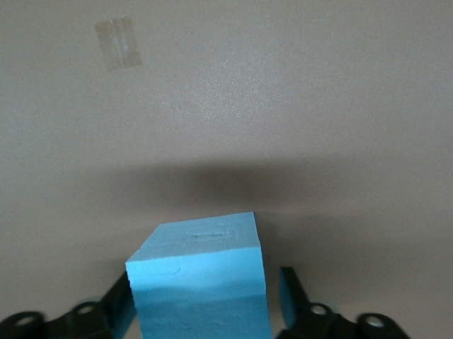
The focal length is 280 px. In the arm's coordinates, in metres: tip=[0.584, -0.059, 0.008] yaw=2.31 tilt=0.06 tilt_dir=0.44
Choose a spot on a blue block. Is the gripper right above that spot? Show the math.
Blue block: pixel (195, 275)
Where the gripper would land: (211, 276)
Error right in the image ≈ -0.002 m
Error up in the image ≈ 0.028 m
Image right, in the arm's axes = (cos(yaw), sin(yaw)) = (cos(2.31), sin(2.31)) = (-0.674, 0.739)
Image up, in the arm's axes = (-sin(yaw), cos(yaw)) = (-0.739, -0.674)
Move = error right * image right + error up * image up = -0.002 * (-0.674, 0.739) + 0.028 * (-0.739, -0.674) = (-0.019, -0.020) m
Goal = tip + move = (0.584, -0.059) + (-0.019, -0.020) = (0.565, -0.079) m
Length of the move = sqrt((-0.019)^2 + (-0.020)^2) = 0.028 m
Lined up (within 0.02 m)? 0.028 >= 0.02, so no
